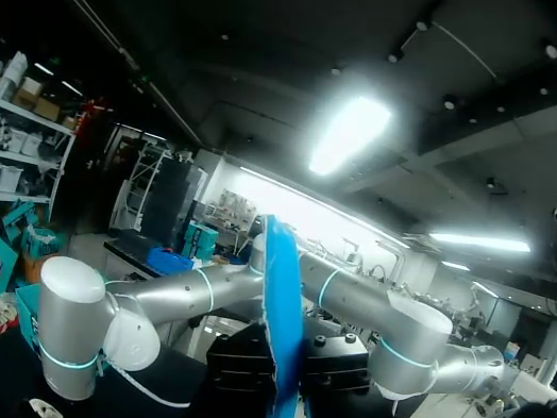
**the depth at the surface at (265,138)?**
4764mm.

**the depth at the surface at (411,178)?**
3184mm.

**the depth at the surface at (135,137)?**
3497mm.

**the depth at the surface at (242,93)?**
3261mm.

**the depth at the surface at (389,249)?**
5128mm.

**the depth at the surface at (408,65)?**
1385mm.

